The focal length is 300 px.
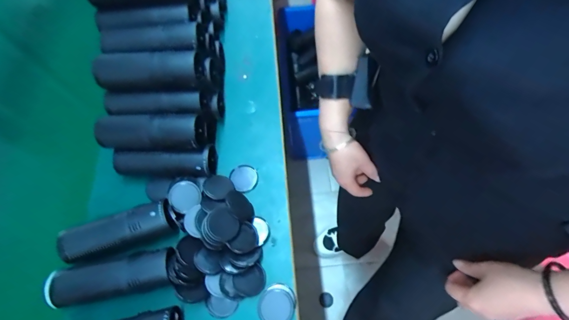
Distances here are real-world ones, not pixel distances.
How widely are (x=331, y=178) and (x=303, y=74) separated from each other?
460 millimetres

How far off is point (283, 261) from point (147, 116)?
1.033 ft

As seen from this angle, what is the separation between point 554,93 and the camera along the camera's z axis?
0.505 feet

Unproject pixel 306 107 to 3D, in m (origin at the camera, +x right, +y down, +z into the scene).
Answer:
(0.090, -0.219, 1.251)

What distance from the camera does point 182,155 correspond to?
1.627 feet

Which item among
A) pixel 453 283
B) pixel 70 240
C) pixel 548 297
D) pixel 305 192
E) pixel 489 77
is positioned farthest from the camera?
pixel 305 192

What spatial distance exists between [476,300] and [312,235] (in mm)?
866

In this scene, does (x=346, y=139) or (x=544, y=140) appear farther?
(x=346, y=139)

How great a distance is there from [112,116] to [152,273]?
0.842 ft

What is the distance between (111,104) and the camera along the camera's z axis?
494 millimetres

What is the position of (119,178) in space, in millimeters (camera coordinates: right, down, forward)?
(-295, 34, 536)

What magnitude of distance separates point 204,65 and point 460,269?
49.4cm

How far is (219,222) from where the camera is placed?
18.03 inches

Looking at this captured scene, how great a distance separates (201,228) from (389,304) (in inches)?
16.83

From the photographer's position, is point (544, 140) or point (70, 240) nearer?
point (544, 140)

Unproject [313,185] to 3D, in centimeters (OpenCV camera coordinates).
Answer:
(12.4, 11.2, 129.6)

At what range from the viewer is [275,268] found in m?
0.460

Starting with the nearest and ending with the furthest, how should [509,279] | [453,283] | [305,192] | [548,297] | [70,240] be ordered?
[548,297] → [509,279] → [453,283] → [70,240] → [305,192]

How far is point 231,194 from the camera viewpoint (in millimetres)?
489

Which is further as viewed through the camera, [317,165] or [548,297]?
[317,165]

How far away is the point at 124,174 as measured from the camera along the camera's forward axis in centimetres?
53.2

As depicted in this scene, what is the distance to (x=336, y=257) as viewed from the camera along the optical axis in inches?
45.60

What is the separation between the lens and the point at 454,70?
191 millimetres
